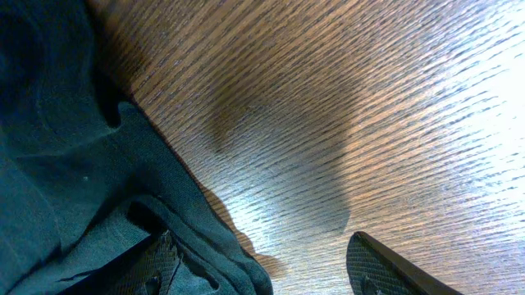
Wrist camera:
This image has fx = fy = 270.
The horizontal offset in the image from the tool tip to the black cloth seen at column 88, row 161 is 7.5 centimetres left.
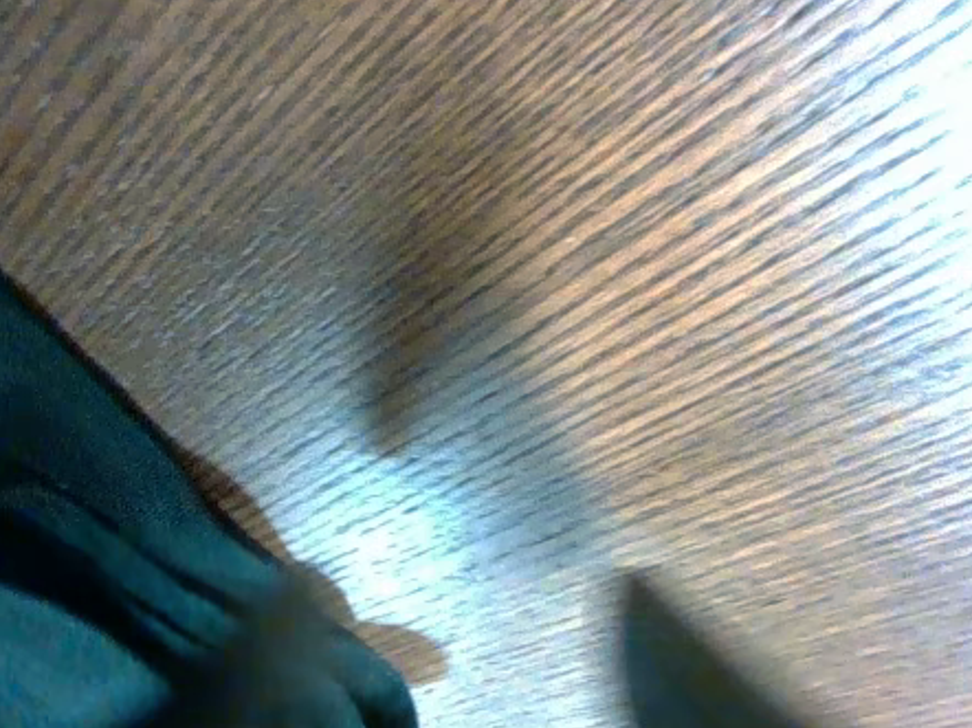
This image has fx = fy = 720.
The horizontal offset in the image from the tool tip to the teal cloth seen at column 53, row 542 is 6.6 centimetres left.
